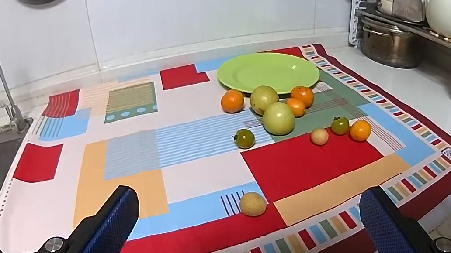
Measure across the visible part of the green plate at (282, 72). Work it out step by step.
True size ≈ 22.1 cm
Edges: (217, 71), (319, 74)
Size in pixels = √((319 - 217)² + (74 - 71)²) = 102 px
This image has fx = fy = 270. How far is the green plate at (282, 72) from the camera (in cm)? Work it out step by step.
Depth = focal length · true size / size in pixels = 270 · 22.1 / 102 = 58.5 cm
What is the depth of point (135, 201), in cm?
10.3
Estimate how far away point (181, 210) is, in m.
0.290
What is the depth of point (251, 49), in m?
0.683
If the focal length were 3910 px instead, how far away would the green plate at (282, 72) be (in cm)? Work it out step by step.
Depth = focal length · true size / size in pixels = 3910 · 22.1 / 102 = 847.2 cm
